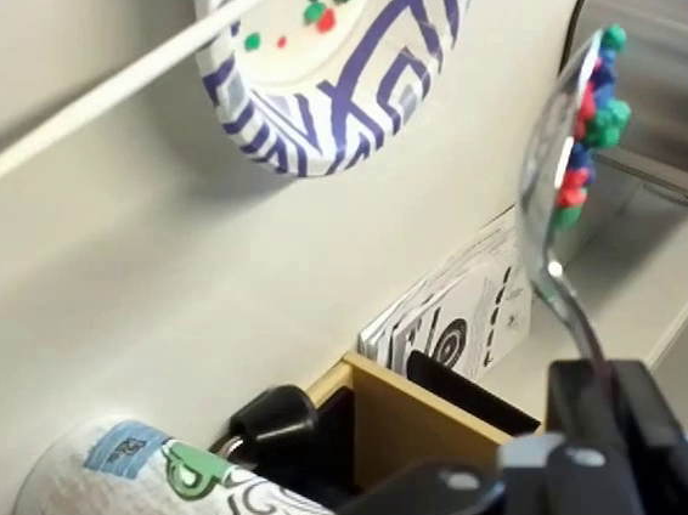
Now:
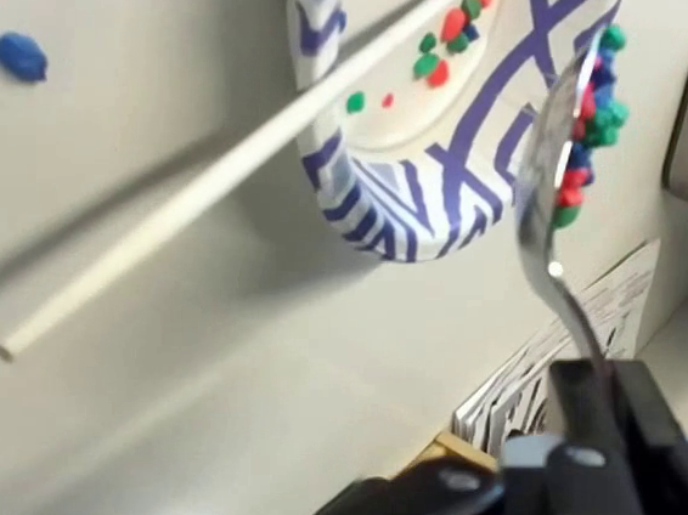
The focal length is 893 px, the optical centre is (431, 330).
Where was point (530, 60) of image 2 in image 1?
[406, 9]
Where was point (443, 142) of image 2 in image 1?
[331, 79]
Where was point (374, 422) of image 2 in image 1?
[284, 335]
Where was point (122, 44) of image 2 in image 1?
out of view
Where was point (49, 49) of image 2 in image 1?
out of view
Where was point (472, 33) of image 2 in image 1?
out of view
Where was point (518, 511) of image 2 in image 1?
on the gripper
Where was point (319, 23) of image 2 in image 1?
out of view
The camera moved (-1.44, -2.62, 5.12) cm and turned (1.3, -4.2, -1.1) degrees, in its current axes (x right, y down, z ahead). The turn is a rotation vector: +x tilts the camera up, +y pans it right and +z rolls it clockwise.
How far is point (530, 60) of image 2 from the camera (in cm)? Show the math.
Same point in image 1: (406, 9)
Lens distortion: small
Corrected for the turn = (406, 9) rotated by (-1.3, 4.2, 1.1) degrees = (477, 32)
Parallax in x = 477 - 530 = -53 px
Pixels from centre = 477 - 431 = 46 px
Depth = (focal length · move right - pixels from centre · move ahead) / parallax = (893 · (-1.44) - 46 · 5.12) / (-53) = (-1285.92 - 235.52) / (-53) = -1521.44 / (-53) = 28.7 cm
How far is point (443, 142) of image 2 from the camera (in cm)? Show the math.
Same point in image 1: (331, 79)
Lens distortion: small
Corrected for the turn = (331, 79) rotated by (-1.3, 4.2, 1.1) degrees = (402, 101)
Parallax in x = 402 - 443 = -41 px
Pixels from centre = 402 - 431 = -29 px
Depth = (focal length · move right - pixels from centre · move ahead) / parallax = (893 · (-1.44) - (-29) · 5.12) / (-41) = (-1285.92 - (-148.48)) / (-41) = -1137.44 / (-41) = 27.7 cm
